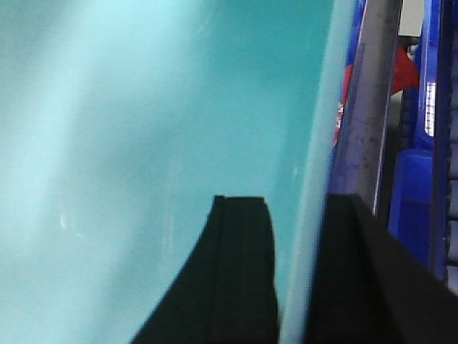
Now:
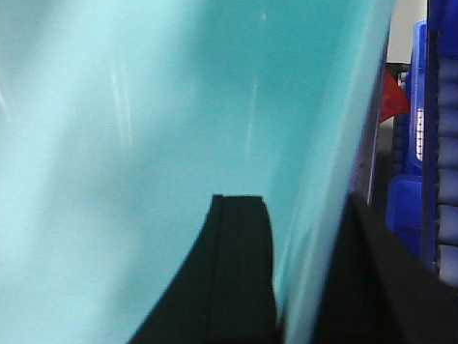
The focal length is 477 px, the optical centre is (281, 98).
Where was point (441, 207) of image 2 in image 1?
[452, 182]
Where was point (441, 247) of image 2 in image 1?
[451, 223]
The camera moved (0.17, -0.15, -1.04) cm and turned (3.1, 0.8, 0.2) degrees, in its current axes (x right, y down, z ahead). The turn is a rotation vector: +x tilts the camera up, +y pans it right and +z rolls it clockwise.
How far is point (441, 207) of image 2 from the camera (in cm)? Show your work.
Match in image 1: (452, 182)
Lens distortion: small
With the camera's turn undone = (452, 182) rotated by (-3.1, -0.8, -0.2) degrees = (447, 208)
Disparity in x = 447 − 441 = 6 px, too small to triangulate
Depth by eye ≈ 41.6 cm
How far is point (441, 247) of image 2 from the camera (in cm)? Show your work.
Match in image 1: (451, 223)
Lens distortion: small
With the camera's turn undone = (451, 223) rotated by (-3.1, -0.8, -0.2) degrees = (447, 250)
Disparity in x = 447 − 441 = 6 px, too small to triangulate
Depth by eye ≈ 40.9 cm
